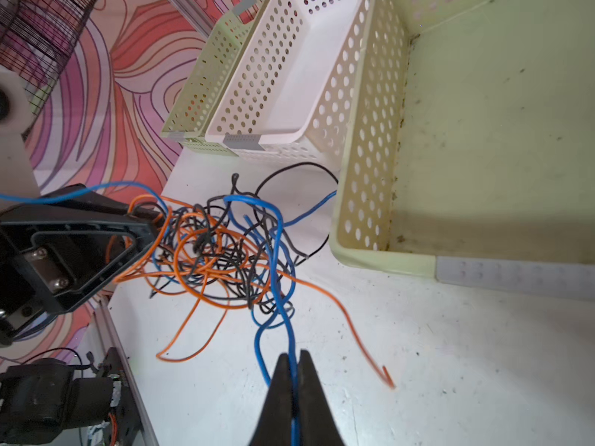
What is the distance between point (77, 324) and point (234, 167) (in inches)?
22.58

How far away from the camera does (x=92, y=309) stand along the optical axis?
2.059 ft

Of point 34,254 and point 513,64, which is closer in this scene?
point 34,254

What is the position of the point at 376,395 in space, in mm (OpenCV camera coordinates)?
(61, 125, 196)

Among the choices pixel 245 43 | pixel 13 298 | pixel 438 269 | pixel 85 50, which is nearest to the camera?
pixel 438 269

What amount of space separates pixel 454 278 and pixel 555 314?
0.302 ft

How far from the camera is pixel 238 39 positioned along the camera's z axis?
58.2 cm

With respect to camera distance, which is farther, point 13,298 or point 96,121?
point 96,121

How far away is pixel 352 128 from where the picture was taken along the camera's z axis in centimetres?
19.4

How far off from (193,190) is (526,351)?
20.90 inches

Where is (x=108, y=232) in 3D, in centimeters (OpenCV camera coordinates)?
(-11.4, 0.5, 14.8)

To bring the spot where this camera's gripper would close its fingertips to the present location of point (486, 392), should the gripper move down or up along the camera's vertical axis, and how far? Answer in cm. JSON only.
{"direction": "down", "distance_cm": 5.0}

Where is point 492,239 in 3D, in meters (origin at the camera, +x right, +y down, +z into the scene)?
(0.141, 0.011, 0.184)

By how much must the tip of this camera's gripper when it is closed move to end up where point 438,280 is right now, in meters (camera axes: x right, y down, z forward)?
(0.073, -0.024, 0.030)

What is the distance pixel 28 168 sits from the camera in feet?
0.54

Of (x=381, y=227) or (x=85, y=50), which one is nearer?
(x=381, y=227)

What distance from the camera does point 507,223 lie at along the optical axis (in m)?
0.18

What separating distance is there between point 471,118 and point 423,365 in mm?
197

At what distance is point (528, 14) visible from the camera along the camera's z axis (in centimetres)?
22.5

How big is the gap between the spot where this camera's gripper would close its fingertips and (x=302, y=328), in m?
0.17

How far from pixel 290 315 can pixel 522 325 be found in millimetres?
187

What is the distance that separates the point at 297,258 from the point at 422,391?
15.7 centimetres

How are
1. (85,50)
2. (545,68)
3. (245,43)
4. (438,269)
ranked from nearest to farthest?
(438,269) → (545,68) → (245,43) → (85,50)

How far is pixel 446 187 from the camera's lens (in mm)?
216

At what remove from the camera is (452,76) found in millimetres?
248

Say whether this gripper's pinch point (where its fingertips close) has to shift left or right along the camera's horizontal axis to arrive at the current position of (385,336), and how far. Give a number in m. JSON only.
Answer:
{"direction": "right", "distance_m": 0.075}

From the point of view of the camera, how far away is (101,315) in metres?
0.59
